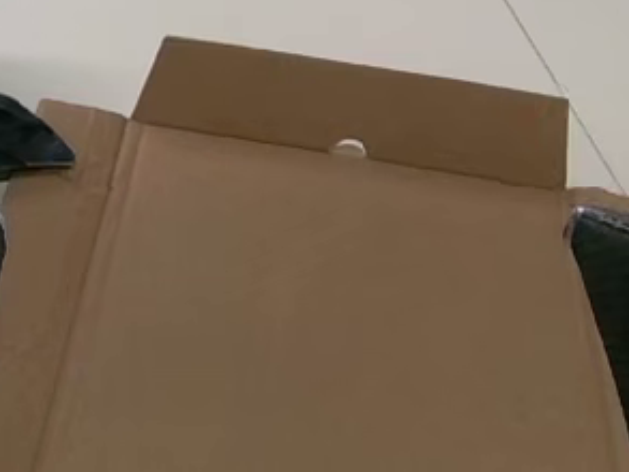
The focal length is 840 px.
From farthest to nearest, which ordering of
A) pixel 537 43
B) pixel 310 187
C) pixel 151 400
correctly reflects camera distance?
pixel 537 43
pixel 310 187
pixel 151 400

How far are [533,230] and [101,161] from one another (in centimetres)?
17.9

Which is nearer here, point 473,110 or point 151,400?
point 151,400

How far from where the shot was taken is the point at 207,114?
354mm

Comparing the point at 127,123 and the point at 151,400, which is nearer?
the point at 151,400

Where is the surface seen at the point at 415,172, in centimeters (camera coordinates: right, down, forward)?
(4.3, -2.8, 36.5)

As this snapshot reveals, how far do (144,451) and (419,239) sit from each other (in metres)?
0.140

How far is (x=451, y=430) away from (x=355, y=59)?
0.208 m

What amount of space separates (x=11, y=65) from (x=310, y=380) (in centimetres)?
20.3

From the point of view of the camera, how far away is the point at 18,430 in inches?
9.95

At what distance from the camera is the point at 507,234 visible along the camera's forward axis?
0.352 m

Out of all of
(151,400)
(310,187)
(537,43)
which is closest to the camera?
(151,400)

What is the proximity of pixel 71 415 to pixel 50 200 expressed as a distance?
0.084 metres

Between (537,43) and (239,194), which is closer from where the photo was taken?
(239,194)

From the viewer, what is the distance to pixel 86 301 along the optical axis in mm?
288

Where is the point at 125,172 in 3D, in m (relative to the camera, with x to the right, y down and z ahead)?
(-0.076, -0.026, 0.329)

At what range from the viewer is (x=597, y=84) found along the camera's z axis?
471mm

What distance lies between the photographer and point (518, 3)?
527mm

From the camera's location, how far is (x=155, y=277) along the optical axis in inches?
11.83

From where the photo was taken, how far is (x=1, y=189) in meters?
0.319

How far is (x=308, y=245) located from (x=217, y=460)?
95mm

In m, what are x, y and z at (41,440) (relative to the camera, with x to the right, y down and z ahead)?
(-0.083, 0.062, 0.253)

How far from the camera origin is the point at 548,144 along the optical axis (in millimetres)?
378
